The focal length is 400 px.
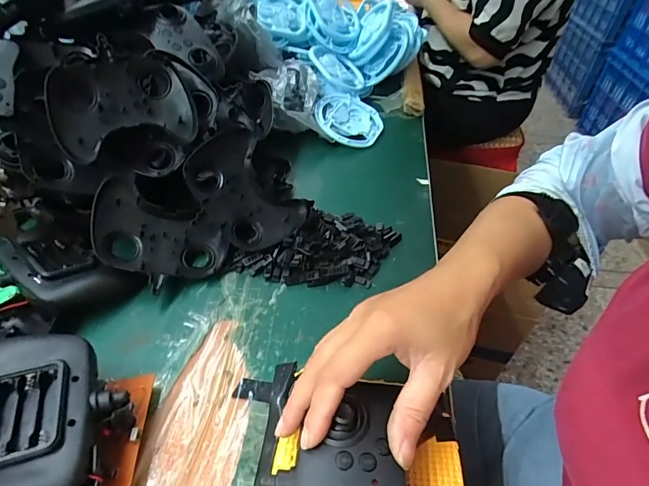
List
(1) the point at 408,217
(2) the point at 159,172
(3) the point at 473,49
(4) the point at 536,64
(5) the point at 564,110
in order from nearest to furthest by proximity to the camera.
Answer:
(2) the point at 159,172, (1) the point at 408,217, (3) the point at 473,49, (4) the point at 536,64, (5) the point at 564,110

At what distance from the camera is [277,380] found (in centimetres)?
31.4

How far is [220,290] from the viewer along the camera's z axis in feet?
1.24

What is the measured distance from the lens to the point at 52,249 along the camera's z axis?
368mm

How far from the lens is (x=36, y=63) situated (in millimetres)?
405

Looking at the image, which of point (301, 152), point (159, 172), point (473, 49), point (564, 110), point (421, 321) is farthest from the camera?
point (564, 110)

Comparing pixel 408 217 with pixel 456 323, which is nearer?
pixel 456 323

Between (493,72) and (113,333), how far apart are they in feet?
3.10

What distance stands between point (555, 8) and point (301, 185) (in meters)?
0.78

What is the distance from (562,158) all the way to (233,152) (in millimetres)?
309

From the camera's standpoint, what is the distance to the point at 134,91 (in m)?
0.39

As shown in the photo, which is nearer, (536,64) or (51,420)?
(51,420)

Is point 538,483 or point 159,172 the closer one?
point 538,483

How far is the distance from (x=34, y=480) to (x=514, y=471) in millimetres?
371

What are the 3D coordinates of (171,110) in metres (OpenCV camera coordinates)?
(-0.154, -0.134, 0.402)

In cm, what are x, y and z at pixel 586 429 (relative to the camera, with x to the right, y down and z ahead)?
(13.5, 9.6, 20.5)

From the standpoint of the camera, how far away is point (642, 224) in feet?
0.92

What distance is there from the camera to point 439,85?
3.406 ft

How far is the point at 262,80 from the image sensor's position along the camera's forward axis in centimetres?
54.9

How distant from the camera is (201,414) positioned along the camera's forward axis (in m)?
0.29

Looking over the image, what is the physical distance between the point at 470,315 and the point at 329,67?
0.52 m

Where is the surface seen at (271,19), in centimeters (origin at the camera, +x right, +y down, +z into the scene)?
(-8.4, -35.1, 62.7)

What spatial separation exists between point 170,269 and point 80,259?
0.269 feet
